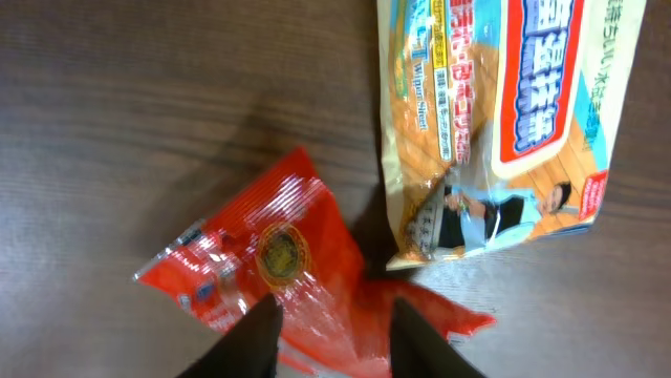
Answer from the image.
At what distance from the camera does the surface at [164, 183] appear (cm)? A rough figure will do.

17 centimeters.

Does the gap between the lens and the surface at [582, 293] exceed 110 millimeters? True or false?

True.

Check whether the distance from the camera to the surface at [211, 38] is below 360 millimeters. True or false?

True.

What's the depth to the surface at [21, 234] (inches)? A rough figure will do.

7 inches.

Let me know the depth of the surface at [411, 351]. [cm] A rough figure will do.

7 centimeters.

